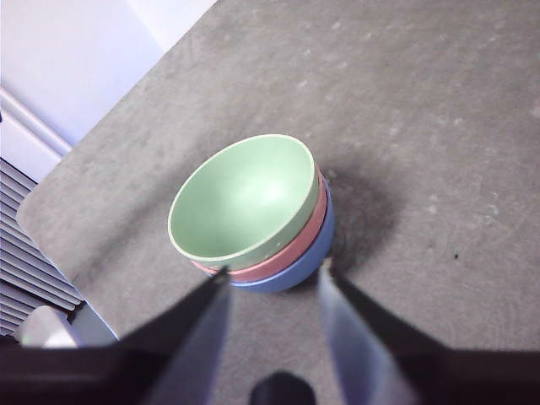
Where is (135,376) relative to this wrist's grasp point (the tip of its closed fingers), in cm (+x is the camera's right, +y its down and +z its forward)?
(-2.2, 0.2, -7.4)

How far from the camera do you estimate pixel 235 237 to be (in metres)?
0.410

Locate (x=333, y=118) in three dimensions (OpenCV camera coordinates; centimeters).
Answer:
(7.7, -11.2, 51.3)

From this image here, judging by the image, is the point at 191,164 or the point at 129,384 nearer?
the point at 129,384

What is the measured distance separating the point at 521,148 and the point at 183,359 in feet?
1.313

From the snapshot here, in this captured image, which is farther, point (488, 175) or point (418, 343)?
point (488, 175)

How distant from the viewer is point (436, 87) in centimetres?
46.6

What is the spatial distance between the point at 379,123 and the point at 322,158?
0.266 ft

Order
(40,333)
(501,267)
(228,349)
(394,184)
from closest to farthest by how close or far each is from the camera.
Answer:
(501,267), (228,349), (394,184), (40,333)

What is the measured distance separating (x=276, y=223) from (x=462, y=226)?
0.183 metres

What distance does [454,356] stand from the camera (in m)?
0.058

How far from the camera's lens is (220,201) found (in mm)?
411

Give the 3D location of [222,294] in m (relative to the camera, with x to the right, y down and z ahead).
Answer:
(-0.016, 0.027, 0.111)

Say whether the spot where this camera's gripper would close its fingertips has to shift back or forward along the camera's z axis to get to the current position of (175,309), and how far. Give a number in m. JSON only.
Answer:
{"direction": "back", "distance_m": 0.037}

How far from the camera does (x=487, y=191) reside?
1.191ft

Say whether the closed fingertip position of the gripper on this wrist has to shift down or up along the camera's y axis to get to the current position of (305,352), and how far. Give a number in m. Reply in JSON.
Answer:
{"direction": "down", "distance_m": 0.113}

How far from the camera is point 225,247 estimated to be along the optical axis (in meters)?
0.395

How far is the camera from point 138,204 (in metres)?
0.583

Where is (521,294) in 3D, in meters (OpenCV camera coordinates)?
(0.194, 0.074, 0.303)

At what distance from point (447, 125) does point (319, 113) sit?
0.171 meters

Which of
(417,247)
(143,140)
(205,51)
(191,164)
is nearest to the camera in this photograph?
(417,247)

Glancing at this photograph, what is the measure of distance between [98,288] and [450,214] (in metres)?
0.445

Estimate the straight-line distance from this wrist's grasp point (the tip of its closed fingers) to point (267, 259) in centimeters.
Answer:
17.1

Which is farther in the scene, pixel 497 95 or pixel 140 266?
pixel 140 266

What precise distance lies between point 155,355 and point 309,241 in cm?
25.2

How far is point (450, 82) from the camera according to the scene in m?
0.462

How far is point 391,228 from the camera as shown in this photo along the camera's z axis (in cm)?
38.3
